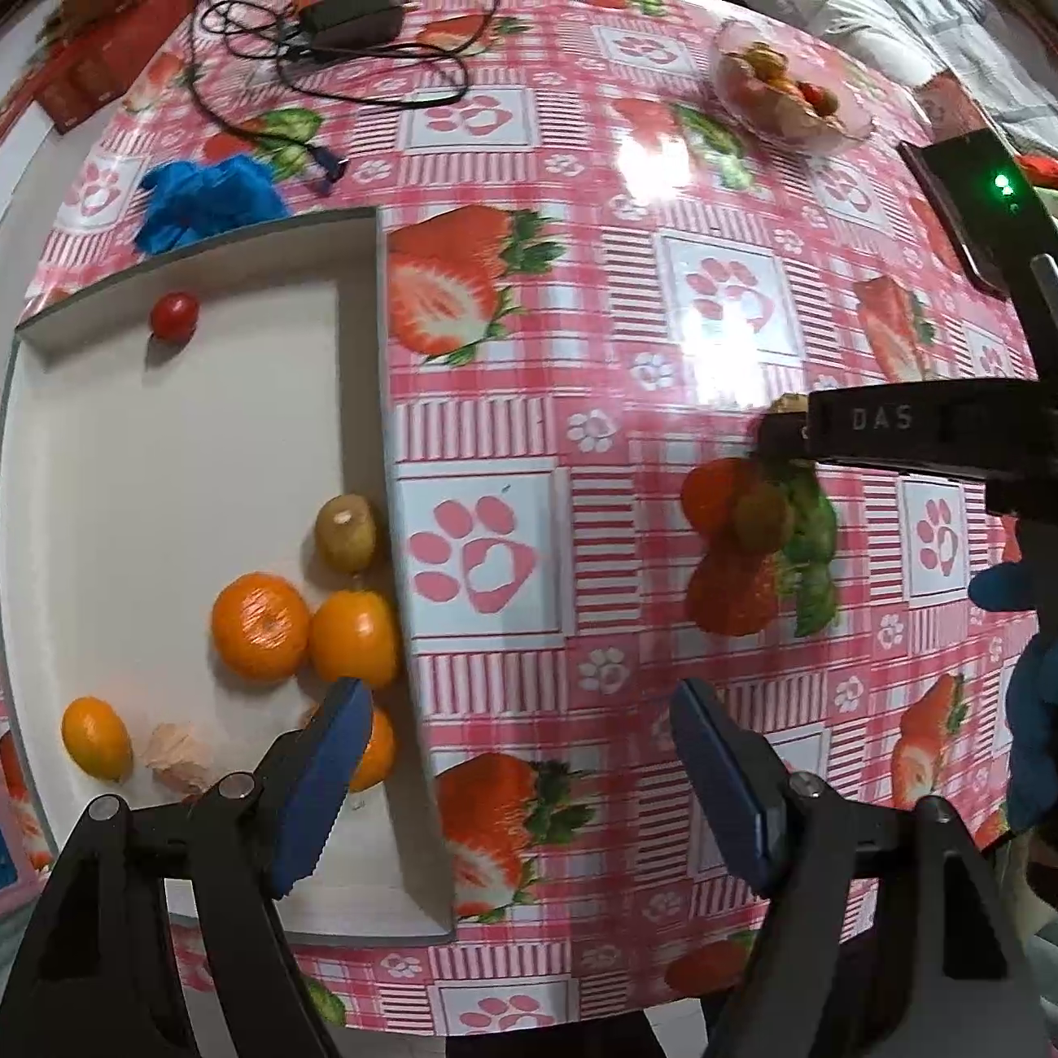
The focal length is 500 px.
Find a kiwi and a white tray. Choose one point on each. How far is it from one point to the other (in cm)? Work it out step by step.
Kiwi: at (344, 523), depth ≈ 16.1 cm
White tray: at (150, 479), depth ≈ 17.6 cm
Offset in the image plane ≈ 10.8 cm
Depth offset = 17.6 − 16.1 = 1.5 cm
Distance = √(offset in the image plane² + depth offset²) = √(10.8² + 1.5²) = 10.9 cm
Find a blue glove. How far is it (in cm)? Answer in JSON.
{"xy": [195, 200], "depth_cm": 16.4}
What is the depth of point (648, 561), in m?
0.20
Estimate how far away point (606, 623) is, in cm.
19.4
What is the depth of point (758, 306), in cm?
20.8
